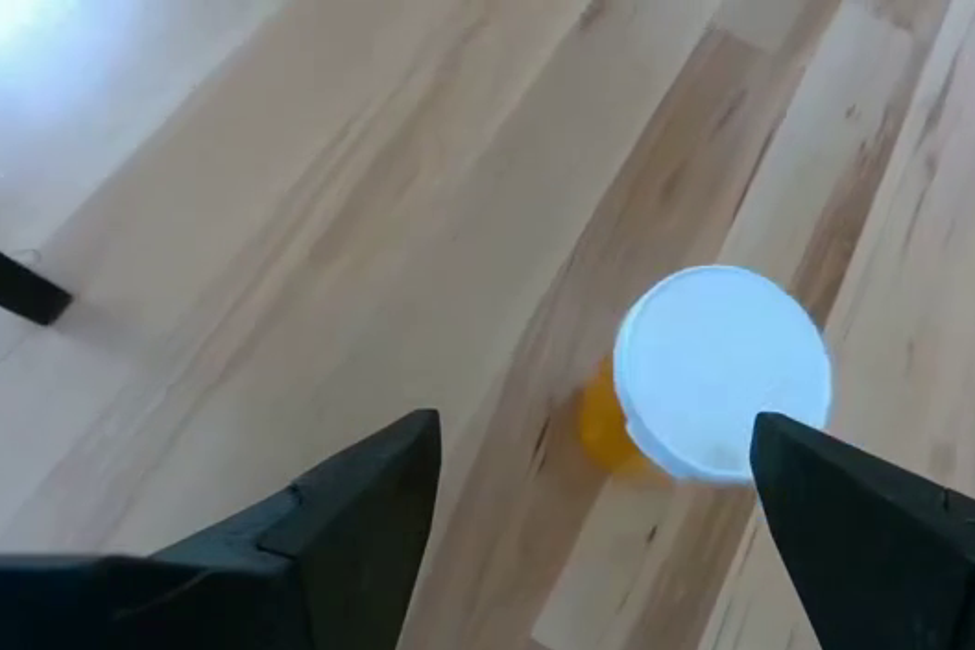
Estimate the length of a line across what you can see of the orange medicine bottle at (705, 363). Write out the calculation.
Physical span ≈ 4.3 cm
Opposite edges: (702, 482), (709, 266)
Span in the image = √((709 - 702)² + (482 - 266)²) = 216 px
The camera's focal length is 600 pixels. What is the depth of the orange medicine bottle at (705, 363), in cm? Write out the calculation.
Depth = focal length · physical span / span in the image = 600 · 4.3 / 216 = 11.9 cm
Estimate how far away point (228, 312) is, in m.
0.177
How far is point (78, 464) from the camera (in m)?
0.160
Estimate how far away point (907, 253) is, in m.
0.218
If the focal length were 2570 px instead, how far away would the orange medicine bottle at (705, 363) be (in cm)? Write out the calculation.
Depth = focal length · physical span / span in the image = 2570 · 4.3 / 216 = 51.2 cm
